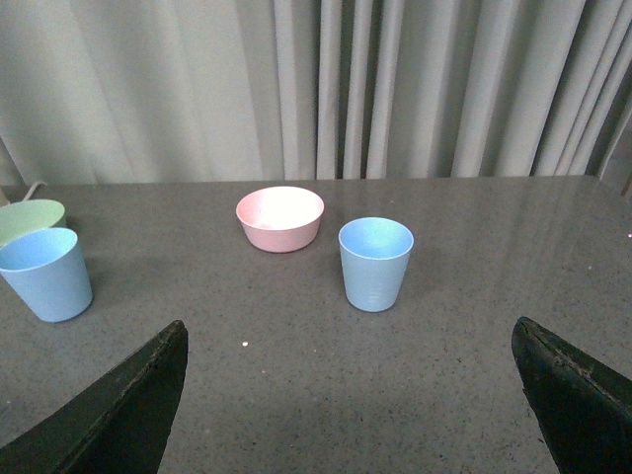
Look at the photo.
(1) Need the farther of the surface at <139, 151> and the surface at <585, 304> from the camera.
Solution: the surface at <139, 151>
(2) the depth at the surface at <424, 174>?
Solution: 71.9 centimetres
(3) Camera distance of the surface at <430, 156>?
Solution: 70.1 centimetres
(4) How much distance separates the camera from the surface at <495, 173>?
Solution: 72.7 centimetres
